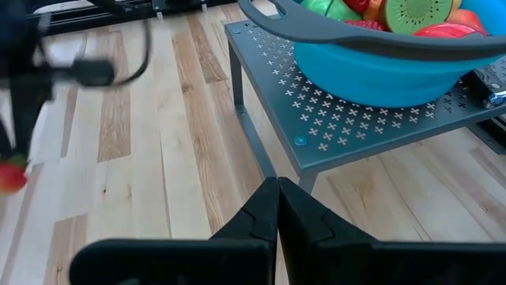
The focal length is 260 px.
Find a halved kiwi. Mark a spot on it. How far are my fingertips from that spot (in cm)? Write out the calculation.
Where the fingertips would meet: at (278, 187), depth ≈ 10.9 cm
Halved kiwi: at (409, 14), depth ≈ 18.8 cm
Ahead = object depth − fingertip depth = 18.8 − 10.9 = 7.9 cm
Right of the fingertips ≈ 10.5 cm
Down from the fingertips ≈ -11.4 cm
Straight-line distance = √(ahead² + right² + down²) = √(7.9² + 10.5² + (-11.4)²) = 17.4 cm
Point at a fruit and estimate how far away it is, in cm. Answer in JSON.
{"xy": [447, 30], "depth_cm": 16.5}
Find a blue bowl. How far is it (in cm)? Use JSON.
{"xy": [380, 80], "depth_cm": 16.7}
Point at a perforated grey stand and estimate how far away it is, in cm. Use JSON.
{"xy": [333, 131], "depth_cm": 20.0}
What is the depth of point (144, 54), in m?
0.519
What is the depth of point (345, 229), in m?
0.063
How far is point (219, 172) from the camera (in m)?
0.341
